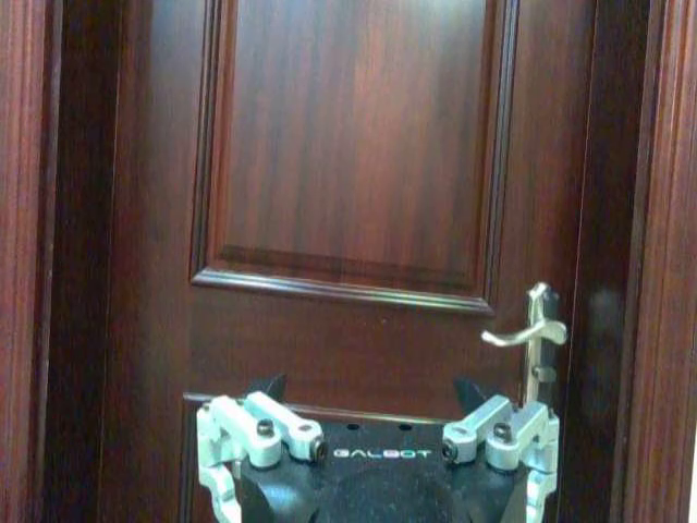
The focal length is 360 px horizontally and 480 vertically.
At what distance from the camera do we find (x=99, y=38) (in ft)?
1.518

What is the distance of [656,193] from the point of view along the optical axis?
410 mm

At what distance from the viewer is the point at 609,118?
18.48 inches

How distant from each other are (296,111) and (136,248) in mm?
273

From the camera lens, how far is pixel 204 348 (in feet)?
1.683

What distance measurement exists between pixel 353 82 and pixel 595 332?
0.418m

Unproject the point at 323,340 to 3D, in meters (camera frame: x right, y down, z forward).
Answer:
(-0.043, 0.082, 0.516)

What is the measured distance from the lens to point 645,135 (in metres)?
0.420

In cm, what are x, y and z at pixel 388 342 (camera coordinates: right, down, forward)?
(5.1, 8.4, 51.7)

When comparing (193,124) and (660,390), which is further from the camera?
(193,124)

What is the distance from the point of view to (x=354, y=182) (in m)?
0.514

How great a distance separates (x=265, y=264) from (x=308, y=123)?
16.5 cm

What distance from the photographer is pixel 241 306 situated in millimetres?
513

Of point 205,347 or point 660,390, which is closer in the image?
point 660,390

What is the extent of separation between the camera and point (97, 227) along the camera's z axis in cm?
47.7

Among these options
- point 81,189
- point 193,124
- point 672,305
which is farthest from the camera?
point 193,124

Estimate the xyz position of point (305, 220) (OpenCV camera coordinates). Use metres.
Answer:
(-0.070, -0.048, 0.514)

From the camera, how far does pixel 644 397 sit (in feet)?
1.342

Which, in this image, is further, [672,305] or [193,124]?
[193,124]

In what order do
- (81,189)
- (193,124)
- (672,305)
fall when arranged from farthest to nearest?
1. (193,124)
2. (81,189)
3. (672,305)

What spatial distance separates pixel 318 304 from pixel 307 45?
281 mm

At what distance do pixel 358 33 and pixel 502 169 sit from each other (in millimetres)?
256

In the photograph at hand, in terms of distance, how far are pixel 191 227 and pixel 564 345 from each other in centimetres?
55.3
